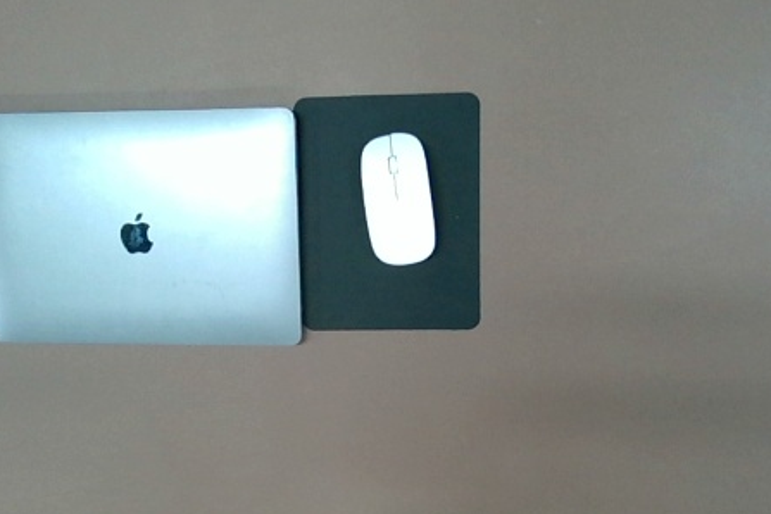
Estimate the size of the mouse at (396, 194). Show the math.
True size ≈ 11.4 cm
Edges: (389, 133), (405, 265)
Size in pixels = √((405 - 389)² + (265 - 133)²) = 133 px
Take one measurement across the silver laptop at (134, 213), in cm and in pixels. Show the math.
True size ≈ 20.9 cm
Edges: (133, 113), (137, 342)
Size in pixels = √((137 - 133)² + (342 - 113)²) = 229 px
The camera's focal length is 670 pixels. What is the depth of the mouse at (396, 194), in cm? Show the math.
Distance from the camera = focal length · true size / size in pixels = 670 · 11.4 / 133 = 57.4 cm
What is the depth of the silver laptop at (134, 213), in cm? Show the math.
Distance from the camera = focal length · true size / size in pixels = 670 · 20.9 / 229 = 61.1 cm
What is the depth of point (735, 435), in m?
0.617
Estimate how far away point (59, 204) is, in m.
0.611
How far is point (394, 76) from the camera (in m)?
0.580
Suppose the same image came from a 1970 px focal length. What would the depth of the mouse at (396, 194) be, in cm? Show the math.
Distance from the camera = focal length · true size / size in pixels = 1970 · 11.4 / 133 = 168.9 cm
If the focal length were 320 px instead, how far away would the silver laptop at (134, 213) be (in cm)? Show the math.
Distance from the camera = focal length · true size / size in pixels = 320 · 20.9 / 229 = 29.2 cm
